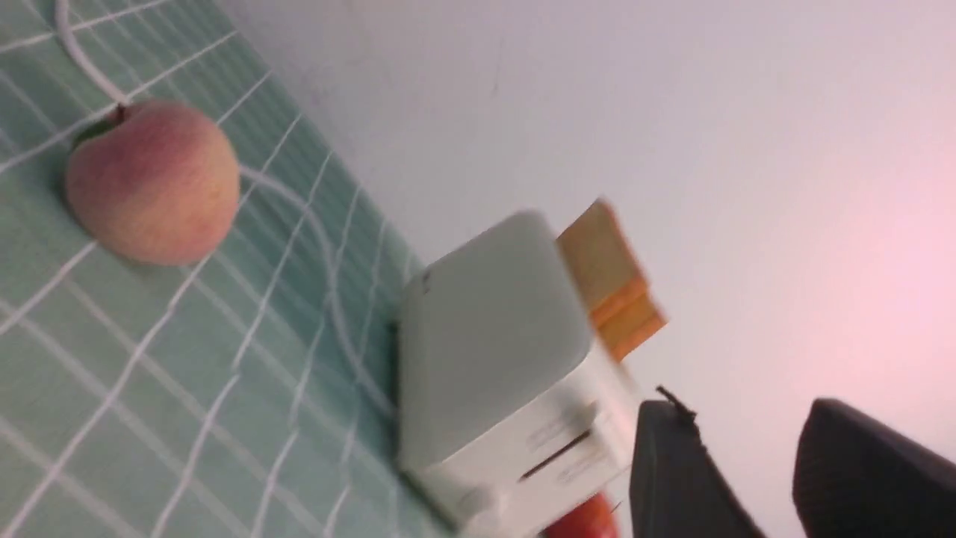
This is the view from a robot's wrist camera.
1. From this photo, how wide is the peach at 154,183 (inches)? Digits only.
3.0
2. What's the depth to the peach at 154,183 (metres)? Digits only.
0.301
